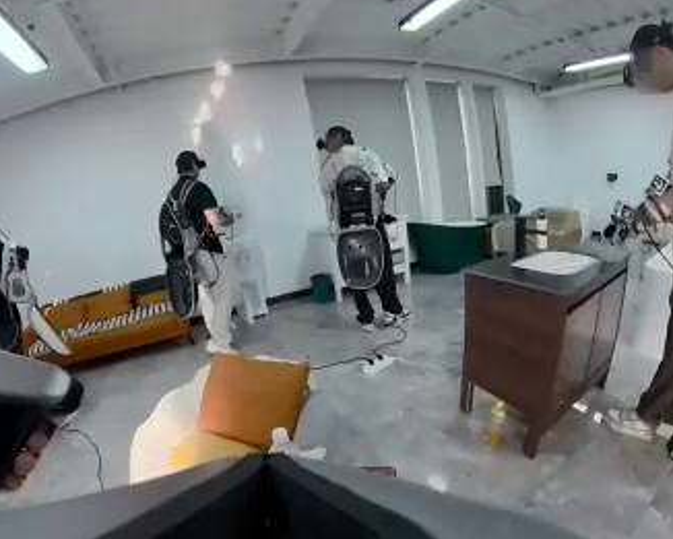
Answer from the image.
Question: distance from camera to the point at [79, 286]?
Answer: 269 cm

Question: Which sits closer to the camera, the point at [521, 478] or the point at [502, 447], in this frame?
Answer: the point at [521, 478]

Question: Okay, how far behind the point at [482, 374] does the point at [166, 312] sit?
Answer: 120 cm

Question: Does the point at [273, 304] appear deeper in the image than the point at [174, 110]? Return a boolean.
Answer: true

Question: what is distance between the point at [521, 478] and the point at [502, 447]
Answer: 20 cm

